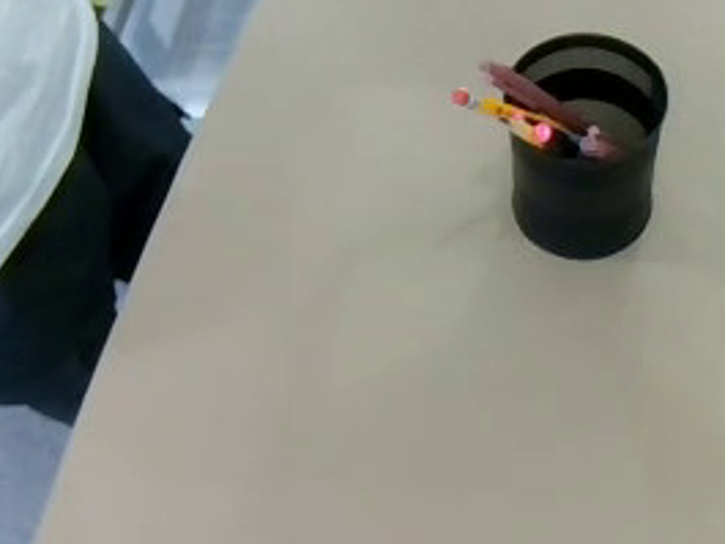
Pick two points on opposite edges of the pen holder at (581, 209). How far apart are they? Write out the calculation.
True size ~ 12.3 cm
Opposite edges: (584, 258), (592, 34)
Size in the image = sqrt((592 - 584)**2 + (258 - 34)**2) = 224 px
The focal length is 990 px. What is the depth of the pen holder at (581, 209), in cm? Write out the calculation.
Depth = focal length * true size / size in the image = 990 * 12.3 / 224 = 54.4 cm
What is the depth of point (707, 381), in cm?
52.2
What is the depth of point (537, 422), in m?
0.520
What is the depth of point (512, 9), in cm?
63.8
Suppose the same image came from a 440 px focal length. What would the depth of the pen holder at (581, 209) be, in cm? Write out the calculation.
Depth = focal length * true size / size in the image = 440 * 12.3 / 224 = 24.2 cm
